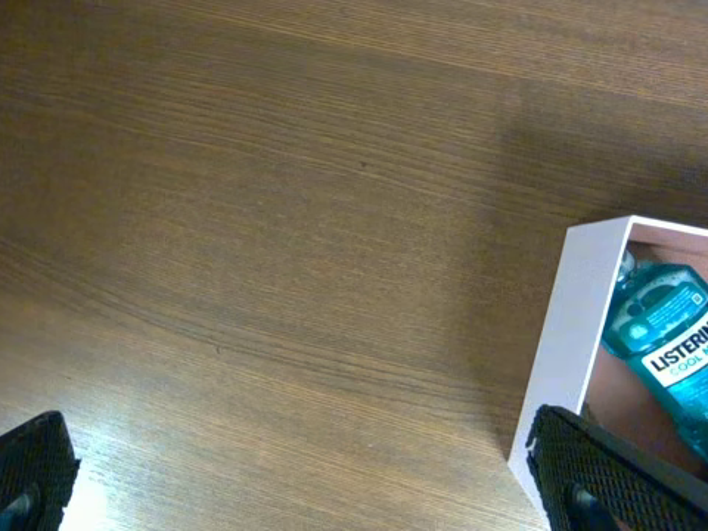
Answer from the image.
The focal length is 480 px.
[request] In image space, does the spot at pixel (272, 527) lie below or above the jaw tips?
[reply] In the image, the spot at pixel (272, 527) is below the jaw tips.
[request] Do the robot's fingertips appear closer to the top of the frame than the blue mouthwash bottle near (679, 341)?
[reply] No.
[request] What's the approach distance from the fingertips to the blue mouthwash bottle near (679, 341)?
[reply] The blue mouthwash bottle near (679, 341): 19.3 cm.
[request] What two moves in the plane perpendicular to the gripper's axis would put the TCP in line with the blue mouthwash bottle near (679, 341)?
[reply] Go 24.8 cm to the right and 11.2 cm down.
